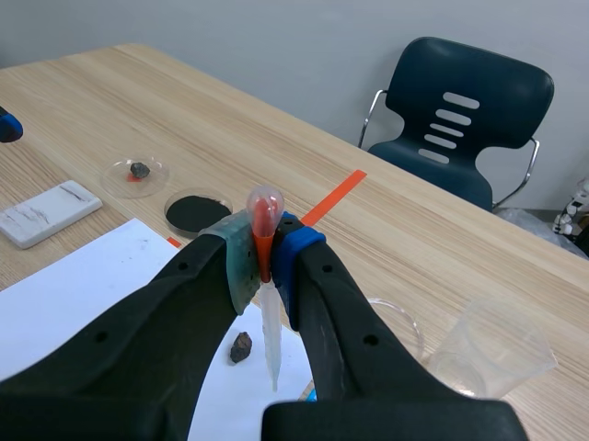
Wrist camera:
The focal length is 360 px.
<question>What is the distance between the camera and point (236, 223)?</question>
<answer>10.9 centimetres.</answer>
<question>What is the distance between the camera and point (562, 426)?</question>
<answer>36.4 centimetres.</answer>
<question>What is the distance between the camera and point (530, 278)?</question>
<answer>50.6 centimetres.</answer>
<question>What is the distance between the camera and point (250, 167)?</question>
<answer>58.3 centimetres.</answer>
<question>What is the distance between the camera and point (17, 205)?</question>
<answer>43.4 centimetres.</answer>
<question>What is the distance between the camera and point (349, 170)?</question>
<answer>62.2 centimetres.</answer>
